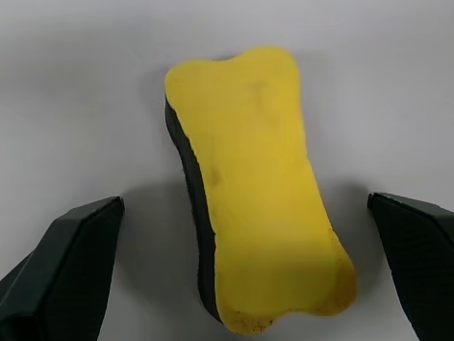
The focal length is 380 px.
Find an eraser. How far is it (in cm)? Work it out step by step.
Position in the image: (255, 188)
Edges: (226, 60), (285, 314)
Size in the image = √((285 − 226)² + (314 − 60)²) = 261 px
Real size ≈ 6.6 cm
Distance from the camera = focal length × real size / size in the image = 380 × 6.6 / 261 = 9.6 cm
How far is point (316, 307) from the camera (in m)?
0.088
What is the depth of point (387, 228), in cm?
9.2
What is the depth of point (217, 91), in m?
0.098
